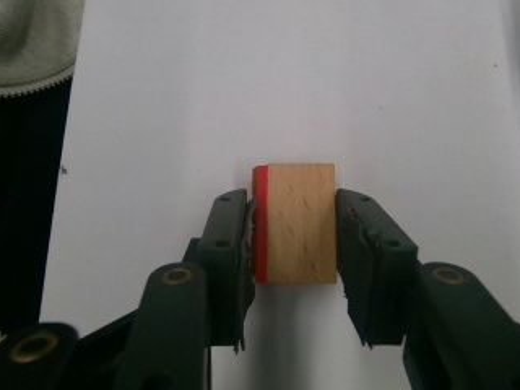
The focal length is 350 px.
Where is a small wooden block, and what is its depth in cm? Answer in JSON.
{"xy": [293, 187], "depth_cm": 8.9}
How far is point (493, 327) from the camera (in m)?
0.05
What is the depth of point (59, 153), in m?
0.19
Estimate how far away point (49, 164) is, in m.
0.18
